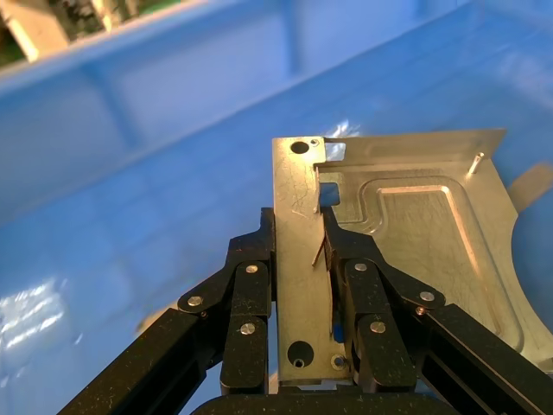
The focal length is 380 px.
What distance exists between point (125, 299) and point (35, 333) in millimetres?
57

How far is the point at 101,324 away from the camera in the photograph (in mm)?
223

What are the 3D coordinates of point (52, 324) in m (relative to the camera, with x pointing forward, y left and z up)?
(0.228, 0.139, -0.073)

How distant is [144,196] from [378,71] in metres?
0.250

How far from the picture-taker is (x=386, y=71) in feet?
1.206

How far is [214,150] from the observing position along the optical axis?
0.321 m

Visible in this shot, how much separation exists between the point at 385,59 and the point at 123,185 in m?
0.281

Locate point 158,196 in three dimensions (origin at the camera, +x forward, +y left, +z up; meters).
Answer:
(0.291, 0.092, 0.008)

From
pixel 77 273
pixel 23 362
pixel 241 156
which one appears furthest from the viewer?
pixel 241 156

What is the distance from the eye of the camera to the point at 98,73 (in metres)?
0.266

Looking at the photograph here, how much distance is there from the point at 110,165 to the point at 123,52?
0.093 metres

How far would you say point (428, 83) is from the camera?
0.346 metres

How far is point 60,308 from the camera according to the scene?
235 mm

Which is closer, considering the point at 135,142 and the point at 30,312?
the point at 30,312

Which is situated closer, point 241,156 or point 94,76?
point 94,76

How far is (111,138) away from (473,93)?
309mm

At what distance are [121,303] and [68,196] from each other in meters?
0.125

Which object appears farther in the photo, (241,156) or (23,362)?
(241,156)

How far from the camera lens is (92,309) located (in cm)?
23.2

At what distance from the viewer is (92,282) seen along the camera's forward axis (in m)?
0.245

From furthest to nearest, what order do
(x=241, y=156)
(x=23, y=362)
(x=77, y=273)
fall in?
(x=241, y=156), (x=77, y=273), (x=23, y=362)

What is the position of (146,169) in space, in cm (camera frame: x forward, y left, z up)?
(31.5, 10.9, 3.2)

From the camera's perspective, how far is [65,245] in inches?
10.64
